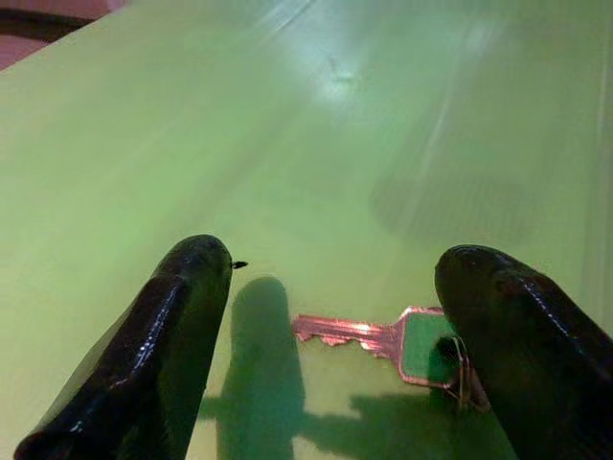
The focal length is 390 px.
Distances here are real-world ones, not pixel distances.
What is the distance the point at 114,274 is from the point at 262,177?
0.224ft

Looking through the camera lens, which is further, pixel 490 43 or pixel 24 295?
pixel 490 43

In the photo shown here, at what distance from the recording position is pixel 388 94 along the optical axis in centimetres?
19.7

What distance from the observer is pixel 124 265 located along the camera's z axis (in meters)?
0.14

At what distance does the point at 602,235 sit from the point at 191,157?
6.47 inches

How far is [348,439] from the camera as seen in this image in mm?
98

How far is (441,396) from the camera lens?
0.332 ft

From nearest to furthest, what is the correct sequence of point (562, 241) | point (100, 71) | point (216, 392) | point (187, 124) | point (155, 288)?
point (155, 288), point (216, 392), point (562, 241), point (187, 124), point (100, 71)

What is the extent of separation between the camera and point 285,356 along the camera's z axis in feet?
0.37

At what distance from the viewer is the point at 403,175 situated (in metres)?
0.16

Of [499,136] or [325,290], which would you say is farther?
[499,136]

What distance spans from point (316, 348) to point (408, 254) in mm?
45

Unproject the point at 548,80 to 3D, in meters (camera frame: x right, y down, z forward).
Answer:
(0.119, -0.073, 0.190)

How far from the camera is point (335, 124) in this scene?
0.605 feet

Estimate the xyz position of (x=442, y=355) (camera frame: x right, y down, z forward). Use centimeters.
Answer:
(3.7, 3.5, 10.6)

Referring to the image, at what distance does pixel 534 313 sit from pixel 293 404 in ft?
0.22

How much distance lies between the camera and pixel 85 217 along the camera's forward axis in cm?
15.9

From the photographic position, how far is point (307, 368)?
0.11 metres

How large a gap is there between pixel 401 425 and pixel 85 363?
0.08 m

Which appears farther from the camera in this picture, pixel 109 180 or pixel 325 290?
pixel 109 180

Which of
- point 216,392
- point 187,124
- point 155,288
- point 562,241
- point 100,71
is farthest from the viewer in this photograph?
point 100,71

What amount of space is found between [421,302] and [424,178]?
57mm

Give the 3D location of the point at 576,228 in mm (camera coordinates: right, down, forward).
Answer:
(92, 0, 132)
